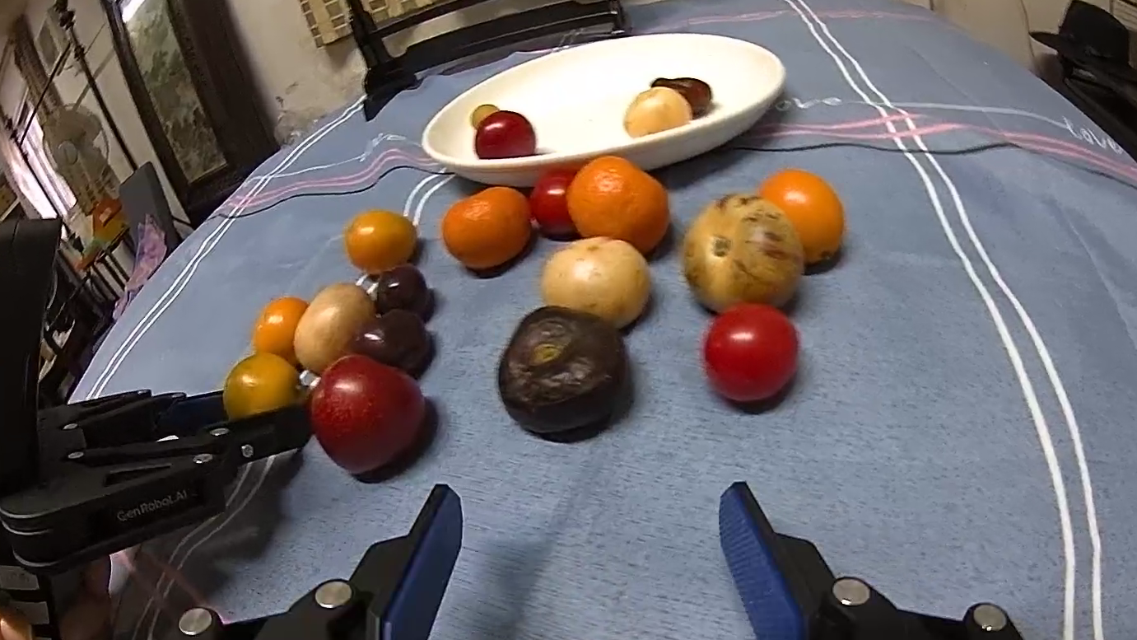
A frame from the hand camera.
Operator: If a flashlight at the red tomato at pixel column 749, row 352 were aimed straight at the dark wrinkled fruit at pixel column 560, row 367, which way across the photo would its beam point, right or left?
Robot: left
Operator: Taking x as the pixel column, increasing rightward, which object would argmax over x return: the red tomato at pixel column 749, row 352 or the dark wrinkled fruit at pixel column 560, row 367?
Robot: the red tomato
